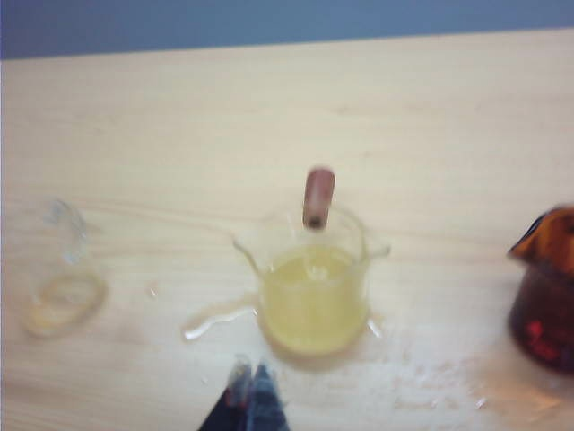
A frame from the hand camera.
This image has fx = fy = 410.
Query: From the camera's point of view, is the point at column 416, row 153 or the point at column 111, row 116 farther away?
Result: point at column 111, row 116
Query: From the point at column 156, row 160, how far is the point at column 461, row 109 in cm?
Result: 29.4
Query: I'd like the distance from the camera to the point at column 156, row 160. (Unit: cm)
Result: 38.7
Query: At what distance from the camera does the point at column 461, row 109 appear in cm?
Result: 39.2
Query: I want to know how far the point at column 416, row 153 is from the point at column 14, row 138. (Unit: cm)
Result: 43.2
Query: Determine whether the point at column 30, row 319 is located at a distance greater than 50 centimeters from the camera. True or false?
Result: False
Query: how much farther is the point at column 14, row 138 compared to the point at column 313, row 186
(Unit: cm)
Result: 20.3
